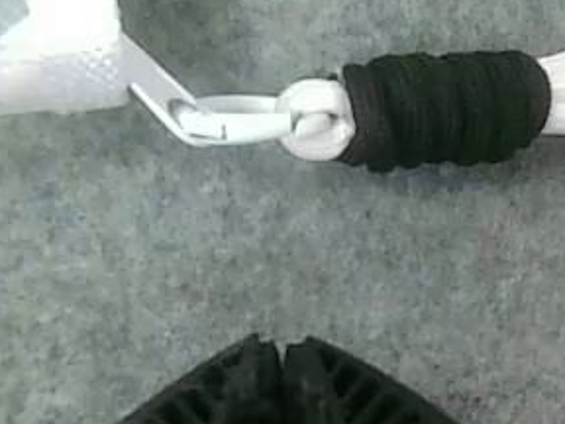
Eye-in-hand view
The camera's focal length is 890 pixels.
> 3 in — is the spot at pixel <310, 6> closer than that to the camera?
No.
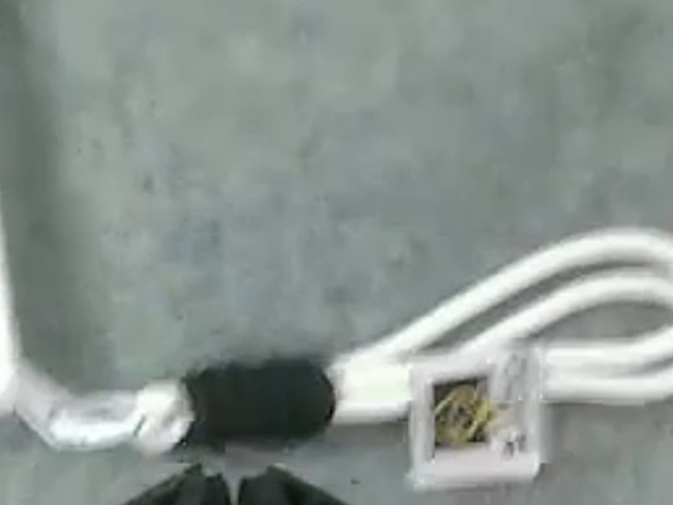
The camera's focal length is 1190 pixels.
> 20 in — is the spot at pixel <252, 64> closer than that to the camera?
Yes.
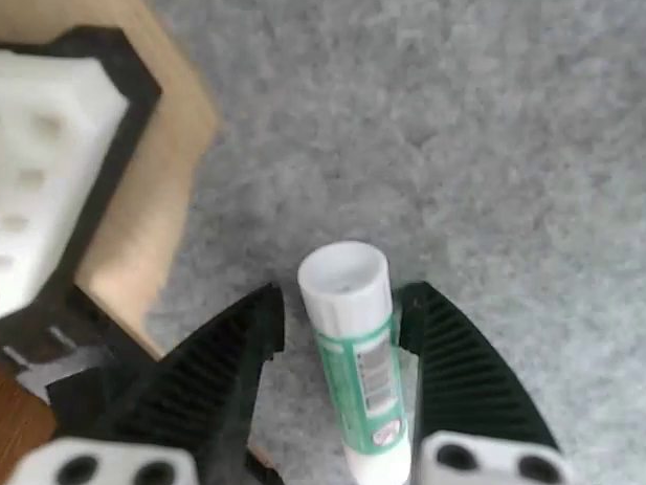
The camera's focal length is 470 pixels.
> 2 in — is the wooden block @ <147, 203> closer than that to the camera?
No.
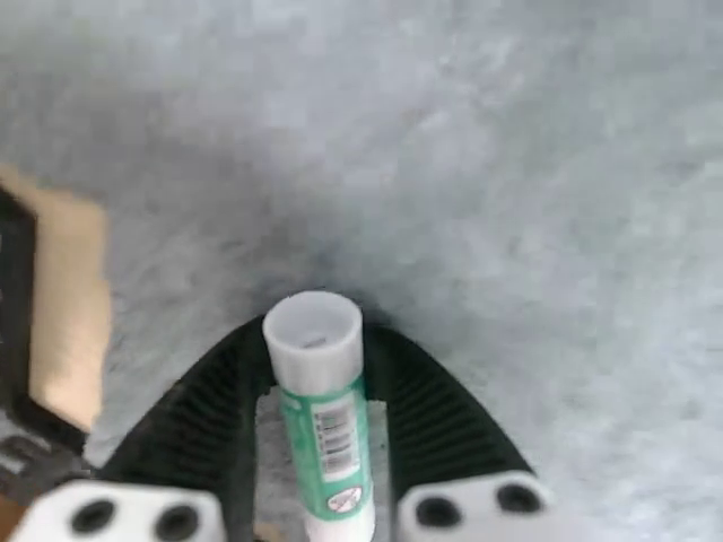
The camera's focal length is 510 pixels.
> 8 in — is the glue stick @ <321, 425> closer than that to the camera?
Yes.
